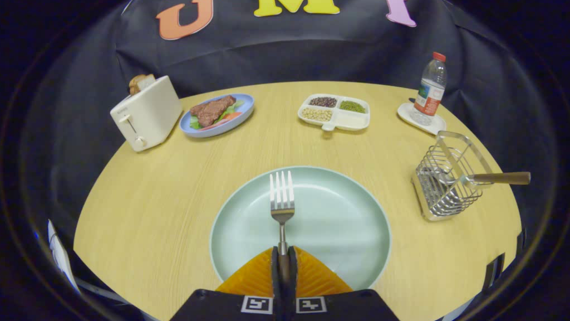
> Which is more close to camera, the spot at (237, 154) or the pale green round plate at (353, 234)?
The pale green round plate at (353, 234)
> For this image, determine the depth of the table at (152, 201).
244 mm
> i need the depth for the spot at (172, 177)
285 mm
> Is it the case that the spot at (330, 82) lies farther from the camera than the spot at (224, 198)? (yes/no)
Yes
